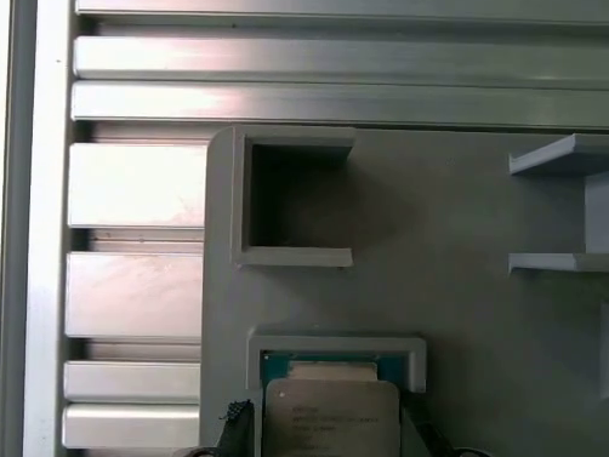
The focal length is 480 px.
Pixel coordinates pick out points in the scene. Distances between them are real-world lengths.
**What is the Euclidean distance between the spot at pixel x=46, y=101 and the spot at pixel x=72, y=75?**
around 1.3 centimetres

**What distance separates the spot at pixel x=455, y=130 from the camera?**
around 17.8 centimetres

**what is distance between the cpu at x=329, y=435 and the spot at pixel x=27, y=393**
around 11.0 centimetres

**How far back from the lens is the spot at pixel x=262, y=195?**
around 16.7 centimetres

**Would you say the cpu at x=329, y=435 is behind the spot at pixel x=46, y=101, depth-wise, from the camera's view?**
no

